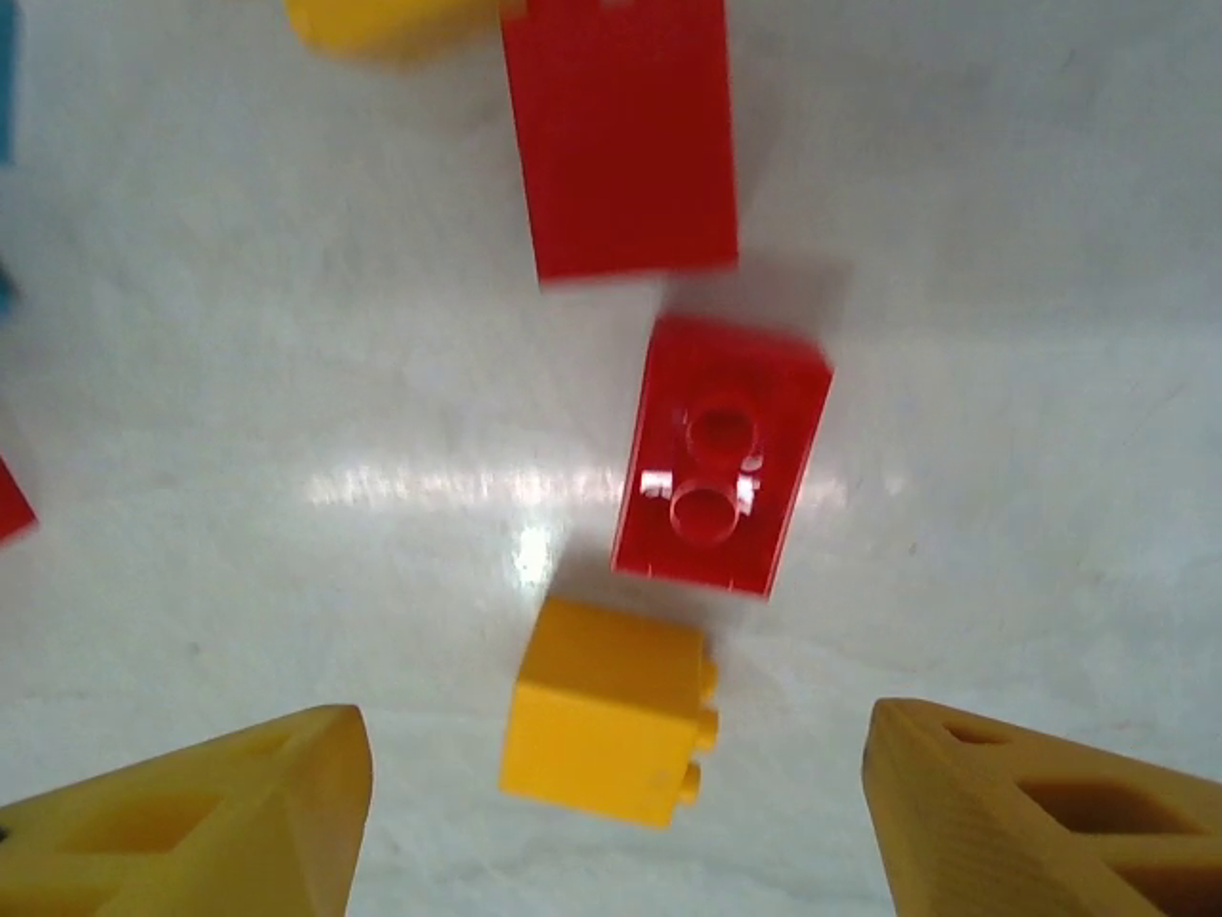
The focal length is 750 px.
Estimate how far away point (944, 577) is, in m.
0.165
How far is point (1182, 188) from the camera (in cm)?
13.0
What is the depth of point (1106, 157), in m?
0.130
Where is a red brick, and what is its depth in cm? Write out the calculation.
Location: (724, 457)
Edges: (699, 586), (746, 326)
Span in the image = √((746 - 699)² + (586 - 326)²) = 264 px
Real span ≈ 5.1 cm
Distance = focal length · real span / span in the image = 750 · 5.1 / 264 = 14.5 cm
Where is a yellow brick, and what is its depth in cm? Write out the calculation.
Location: (608, 713)
Edges: (512, 689), (713, 737)
Span in the image = √((713 - 512)² + (737 - 689)²) = 207 px
Real span ≈ 4.2 cm
Distance = focal length · real span / span in the image = 750 · 4.2 / 207 = 15.2 cm
